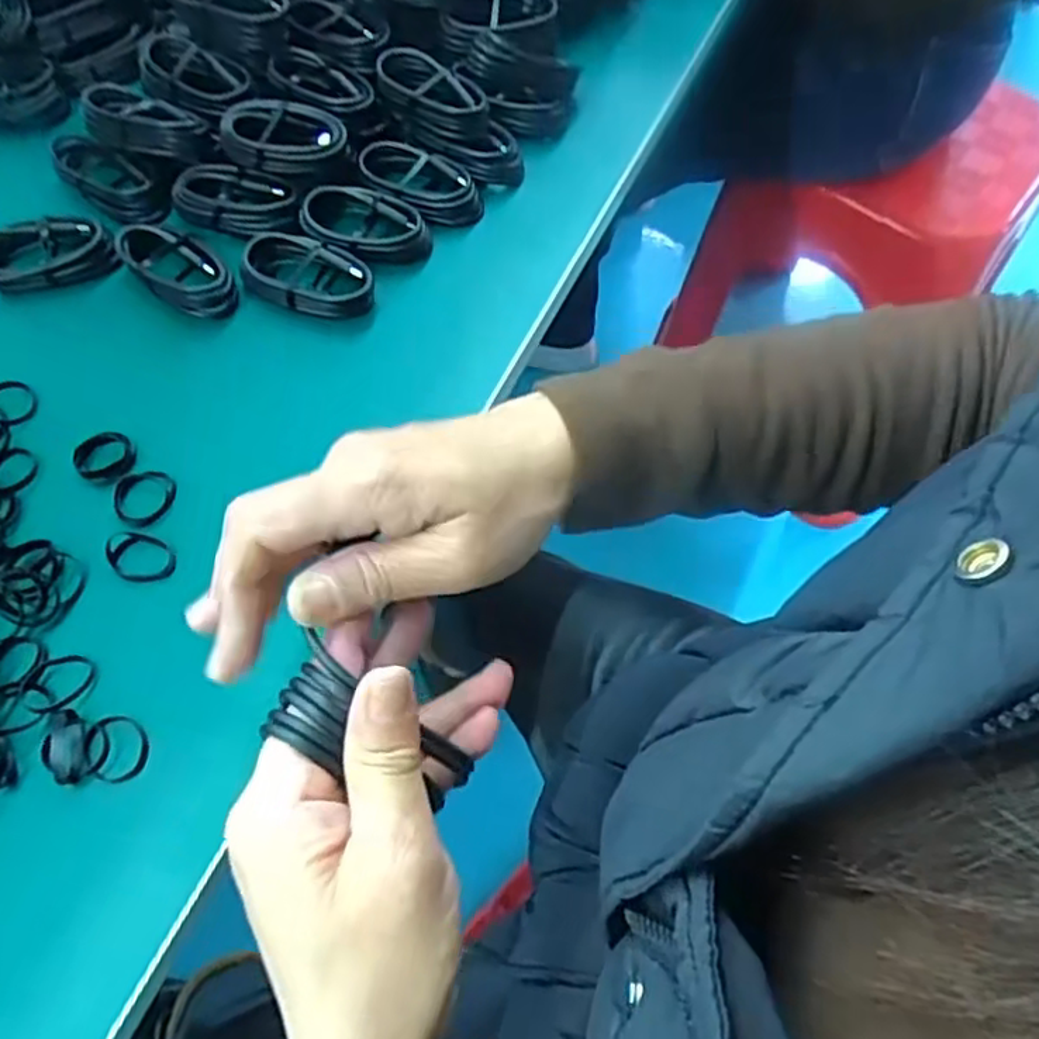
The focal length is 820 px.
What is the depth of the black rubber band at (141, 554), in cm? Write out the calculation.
Endpoints: (105, 557), (176, 557)
Real span ~ 3.3 cm
Apparent span = 176 - 105 = 71 px
Depth = focal length * real span / apparent span = 820 * 3.3 / 71 = 38.1 cm
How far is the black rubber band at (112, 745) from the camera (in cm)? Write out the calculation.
Endpoints: (115, 715), (115, 785)
Real span ~ 2.9 cm
Apparent span = 785 - 715 = 70 px
Depth = focal length * real span / apparent span = 820 * 2.9 / 70 = 34.0 cm
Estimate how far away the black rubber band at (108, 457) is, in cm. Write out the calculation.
Endpoints: (72, 456), (137, 456)
Real span ~ 3.2 cm
Apparent span = 137 - 72 = 65 px
Depth = focal length * real span / apparent span = 820 * 3.2 / 65 = 40.4 cm
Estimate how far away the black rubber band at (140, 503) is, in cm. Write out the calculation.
Endpoints: (112, 497), (175, 497)
Real span ~ 3.0 cm
Apparent span = 175 - 112 = 63 px
Depth = focal length * real span / apparent span = 820 * 3.0 / 63 = 39.0 cm
